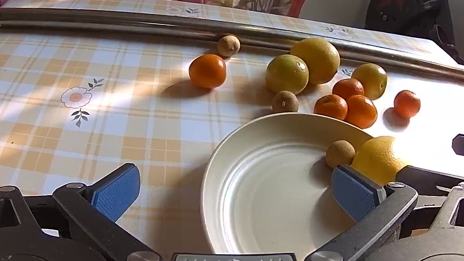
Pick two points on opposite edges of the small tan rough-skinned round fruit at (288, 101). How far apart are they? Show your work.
Physical size ≈ 2.5 cm
Edge pixels: (272, 101), (298, 101)
Size in the image = 298 − 272 = 26 px
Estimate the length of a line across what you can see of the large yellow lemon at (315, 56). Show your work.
Physical size ≈ 5.6 cm
Edge pixels: (304, 39), (331, 78)
Size in the image = √((331 − 304)² + (78 − 39)²) = 47 px
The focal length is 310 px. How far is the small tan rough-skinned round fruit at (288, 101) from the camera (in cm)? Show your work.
Depth = focal length × physical size ÷ size in the image = 310 × 2.5 ÷ 26 = 29.8 cm
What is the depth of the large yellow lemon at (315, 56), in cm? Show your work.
Depth = focal length × physical size ÷ size in the image = 310 × 5.6 ÷ 47 = 36.9 cm
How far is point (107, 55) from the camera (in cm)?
33.7
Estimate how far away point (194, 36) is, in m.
0.39
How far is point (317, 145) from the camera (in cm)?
27.6
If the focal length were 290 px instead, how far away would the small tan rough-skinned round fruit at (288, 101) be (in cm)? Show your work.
Depth = focal length × physical size ÷ size in the image = 290 × 2.5 ÷ 26 = 27.9 cm
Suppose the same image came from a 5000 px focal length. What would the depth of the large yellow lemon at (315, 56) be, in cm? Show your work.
Depth = focal length × physical size ÷ size in the image = 5000 × 5.6 ÷ 47 = 595.7 cm
